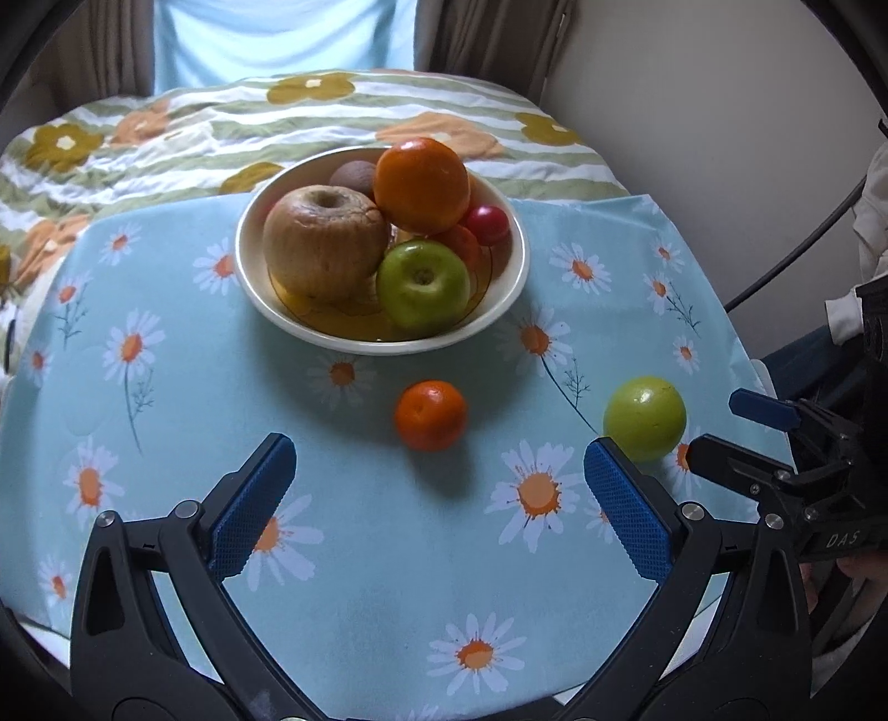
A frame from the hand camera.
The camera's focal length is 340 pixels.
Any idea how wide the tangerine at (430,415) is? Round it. approx. 4 centimeters
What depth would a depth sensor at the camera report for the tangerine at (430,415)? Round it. approx. 16 centimeters
